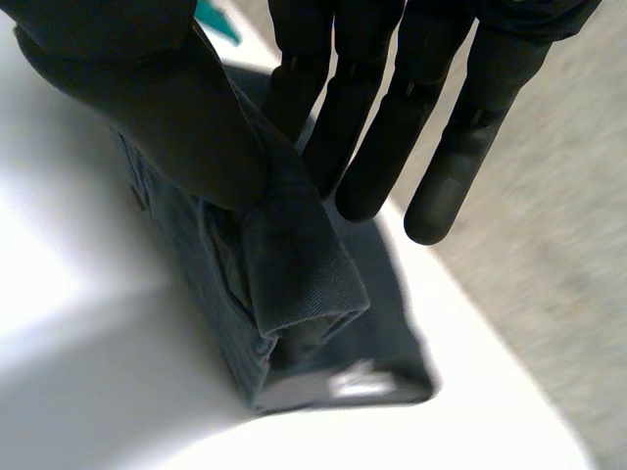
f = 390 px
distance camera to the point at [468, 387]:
18.6 in
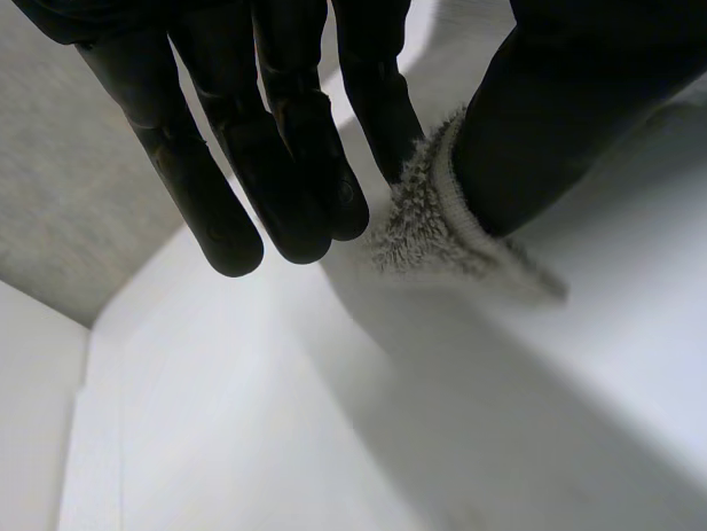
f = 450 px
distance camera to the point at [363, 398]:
9.5 in
